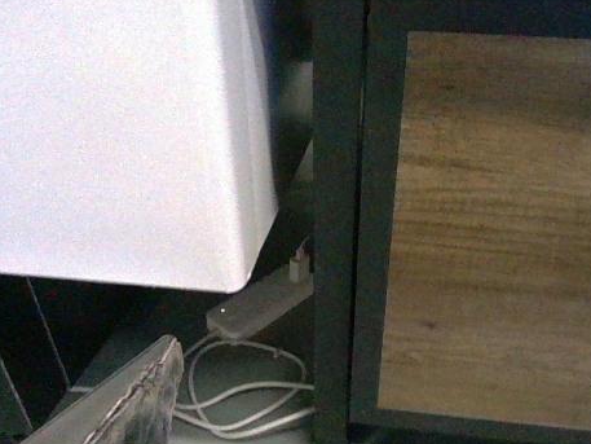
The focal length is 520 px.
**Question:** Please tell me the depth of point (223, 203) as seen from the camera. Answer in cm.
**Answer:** 36.5

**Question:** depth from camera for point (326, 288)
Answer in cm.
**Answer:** 51.0

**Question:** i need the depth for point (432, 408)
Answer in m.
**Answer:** 0.567

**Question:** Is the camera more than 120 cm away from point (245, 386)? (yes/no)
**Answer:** No.

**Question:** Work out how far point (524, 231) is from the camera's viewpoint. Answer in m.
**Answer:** 0.433

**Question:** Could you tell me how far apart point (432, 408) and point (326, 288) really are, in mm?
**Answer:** 201

